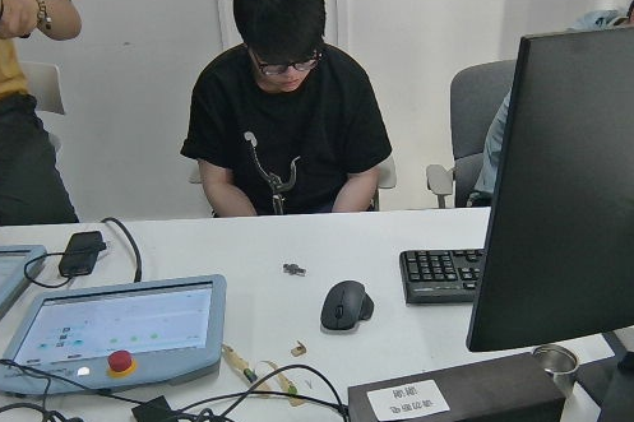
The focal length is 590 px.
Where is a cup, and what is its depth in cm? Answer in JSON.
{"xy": [560, 362], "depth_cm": 72.3}
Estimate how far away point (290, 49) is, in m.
1.25
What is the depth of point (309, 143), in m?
1.49
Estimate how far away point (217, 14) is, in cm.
212.5
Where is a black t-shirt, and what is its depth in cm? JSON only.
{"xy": [327, 123], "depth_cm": 147.4}
